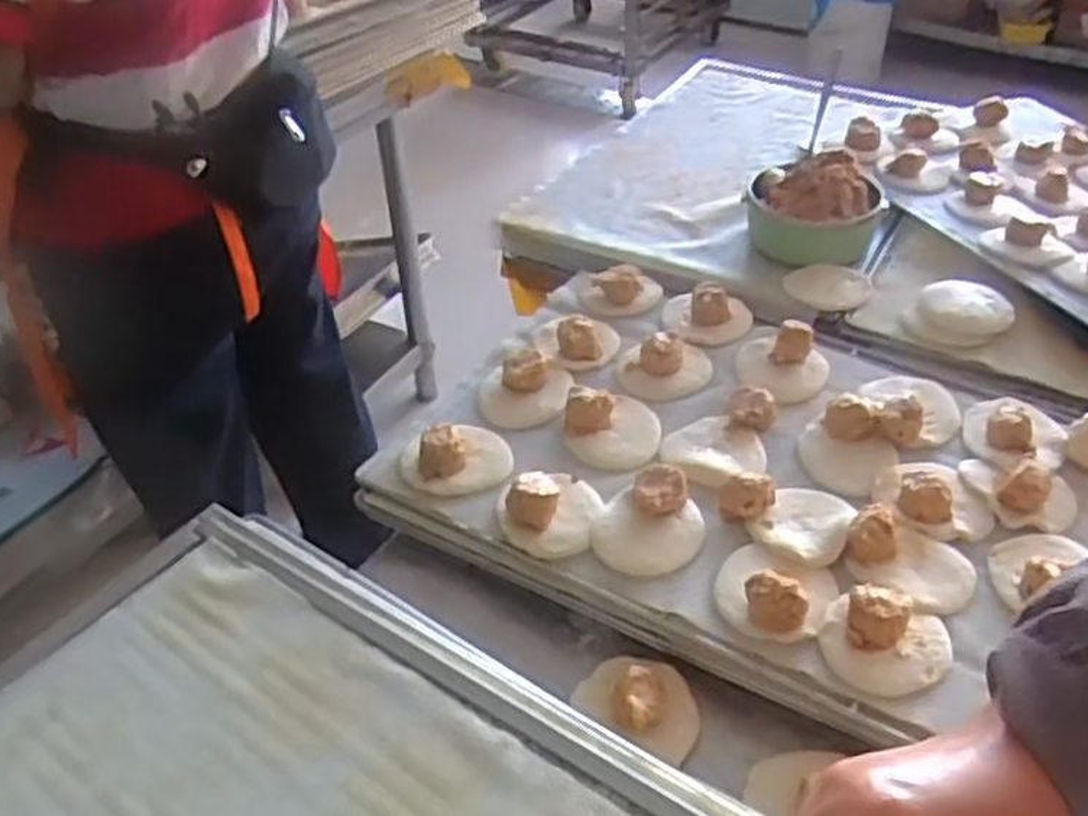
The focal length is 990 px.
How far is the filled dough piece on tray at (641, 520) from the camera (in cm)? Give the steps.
Edge pixels: (591, 528), (706, 528)
Actual span ~ 9.0 cm
Span in pixels = 706 - 591 = 115 px
Distance = focal length * actual span / span in pixels = 990 * 9.0 / 115 = 77.5 cm
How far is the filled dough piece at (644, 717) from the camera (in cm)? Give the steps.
Edge pixels: (586, 677), (697, 743)
Actual span ~ 9.2 cm
Span in pixels = sqrt((697 - 586)**2 + (743 - 677)**2) = 129 px
Distance = focal length * actual span / span in pixels = 990 * 9.2 / 129 = 70.6 cm
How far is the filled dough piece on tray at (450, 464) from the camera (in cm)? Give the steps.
Edge pixels: (399, 460), (514, 460)
Actual span ~ 9.7 cm
Span in pixels = 514 - 399 = 115 px
Distance = focal length * actual span / span in pixels = 990 * 9.7 / 115 = 83.5 cm
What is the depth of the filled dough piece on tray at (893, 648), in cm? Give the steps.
Edge pixels: (818, 644), (952, 644)
Actual span ~ 9.3 cm
Span in pixels = 952 - 818 = 134 px
Distance = focal length * actual span / span in pixels = 990 * 9.3 / 134 = 68.7 cm
